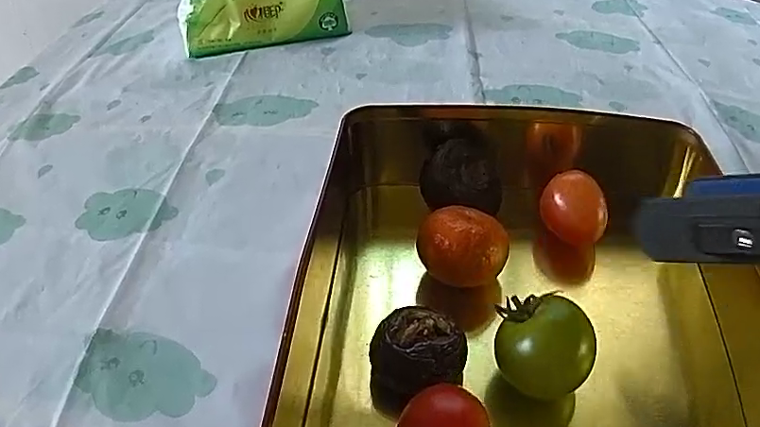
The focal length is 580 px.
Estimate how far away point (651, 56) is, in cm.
37.4
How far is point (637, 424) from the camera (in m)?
0.19
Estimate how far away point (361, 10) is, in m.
0.47
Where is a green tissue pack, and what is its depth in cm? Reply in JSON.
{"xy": [267, 2], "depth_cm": 41.8}
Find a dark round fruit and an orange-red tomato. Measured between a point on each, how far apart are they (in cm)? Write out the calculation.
Dark round fruit: at (418, 348), depth ~ 20.1 cm
Orange-red tomato: at (574, 207), depth ~ 23.4 cm
Offset in the image plane ~ 9.7 cm
Depth offset = 23.4 - 20.1 = 3.3 cm
Distance = sqrt(offset in the image plane**2 + depth offset**2) = sqrt(9.7**2 + 3.3**2) = 10.2 cm
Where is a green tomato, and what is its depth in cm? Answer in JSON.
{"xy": [545, 345], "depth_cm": 18.4}
